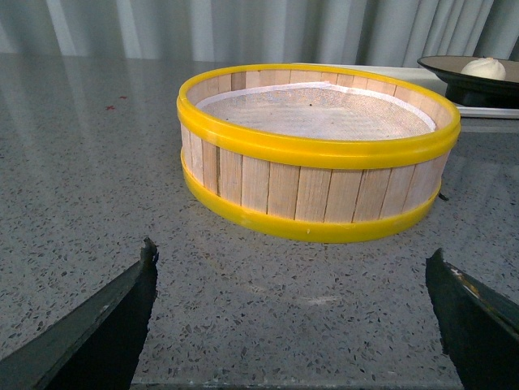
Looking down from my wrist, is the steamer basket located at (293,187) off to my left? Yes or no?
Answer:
No.
